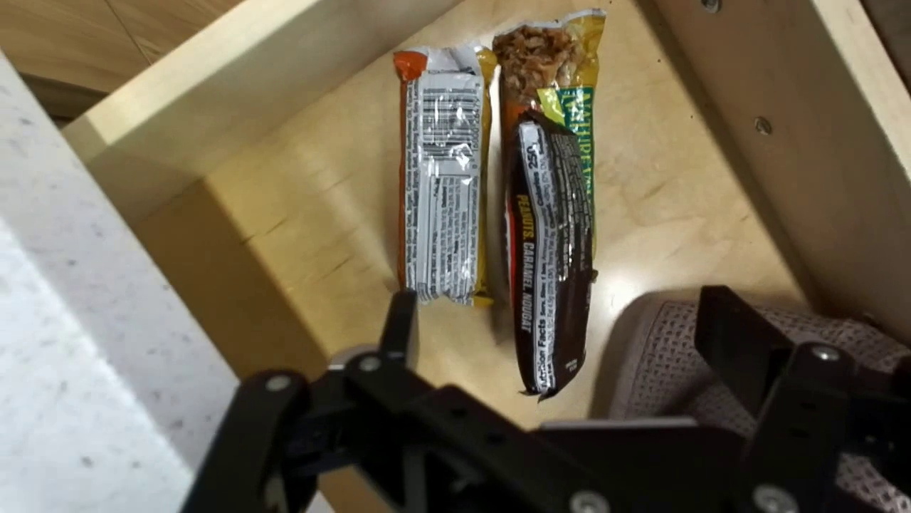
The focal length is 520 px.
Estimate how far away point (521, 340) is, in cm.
22.6
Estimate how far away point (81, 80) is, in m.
0.226
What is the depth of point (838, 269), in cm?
23.3
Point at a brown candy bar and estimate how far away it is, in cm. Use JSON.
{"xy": [551, 263], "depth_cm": 21.1}
